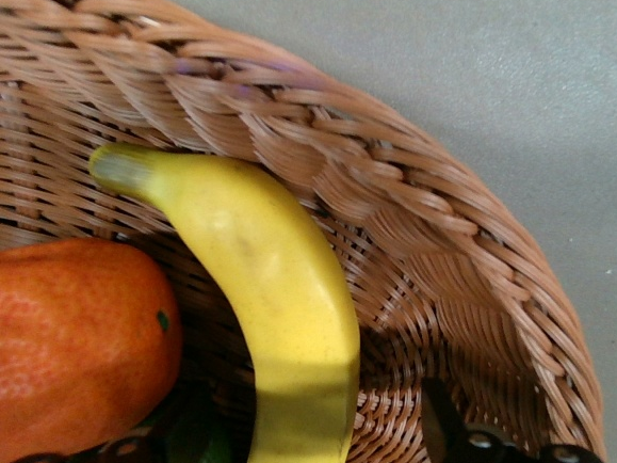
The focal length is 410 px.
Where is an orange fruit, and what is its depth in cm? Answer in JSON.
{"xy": [91, 335], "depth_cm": 11.6}
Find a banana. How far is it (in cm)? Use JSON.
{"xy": [259, 244], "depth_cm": 12.3}
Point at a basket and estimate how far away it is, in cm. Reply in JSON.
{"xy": [463, 304], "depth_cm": 13.8}
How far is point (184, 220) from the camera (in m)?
0.128
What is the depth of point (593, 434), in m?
0.110
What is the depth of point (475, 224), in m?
0.098
